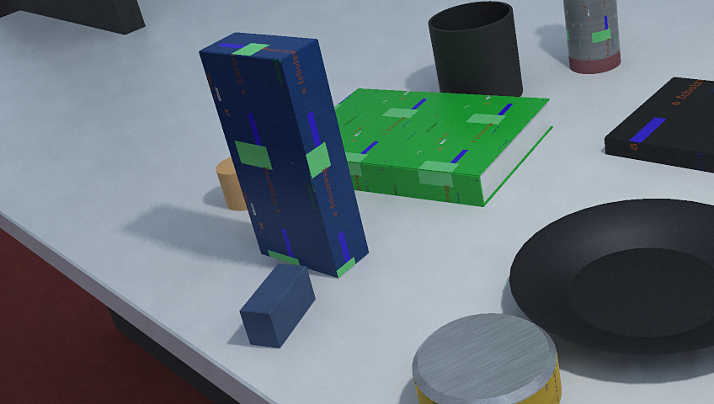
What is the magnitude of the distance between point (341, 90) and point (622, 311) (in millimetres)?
528

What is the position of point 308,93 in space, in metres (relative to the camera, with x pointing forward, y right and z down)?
(0.628, -0.034, -0.077)

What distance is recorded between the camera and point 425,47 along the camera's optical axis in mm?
1094

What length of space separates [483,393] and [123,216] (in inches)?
18.90

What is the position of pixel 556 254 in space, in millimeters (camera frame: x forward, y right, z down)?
(634, 141, 37)

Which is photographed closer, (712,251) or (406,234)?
(712,251)

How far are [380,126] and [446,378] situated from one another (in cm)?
37.8

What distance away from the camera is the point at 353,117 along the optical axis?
87.8 centimetres

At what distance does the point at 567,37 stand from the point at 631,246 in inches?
13.89

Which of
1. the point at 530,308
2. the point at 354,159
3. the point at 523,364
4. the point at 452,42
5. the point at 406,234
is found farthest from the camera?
the point at 452,42

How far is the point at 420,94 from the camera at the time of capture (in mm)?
893

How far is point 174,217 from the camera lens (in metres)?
0.837

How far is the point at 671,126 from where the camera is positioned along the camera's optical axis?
2.475 feet

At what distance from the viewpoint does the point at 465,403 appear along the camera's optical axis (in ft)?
1.616

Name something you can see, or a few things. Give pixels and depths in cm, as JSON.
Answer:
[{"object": "mug", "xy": [476, 50], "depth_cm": 86.5}, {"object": "book", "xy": [438, 142], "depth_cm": 79.0}, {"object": "can", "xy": [487, 363], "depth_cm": 51.5}, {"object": "box", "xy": [287, 149], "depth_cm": 64.7}]

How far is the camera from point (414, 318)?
624 mm

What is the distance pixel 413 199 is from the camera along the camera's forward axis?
771mm

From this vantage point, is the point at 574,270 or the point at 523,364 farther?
the point at 574,270
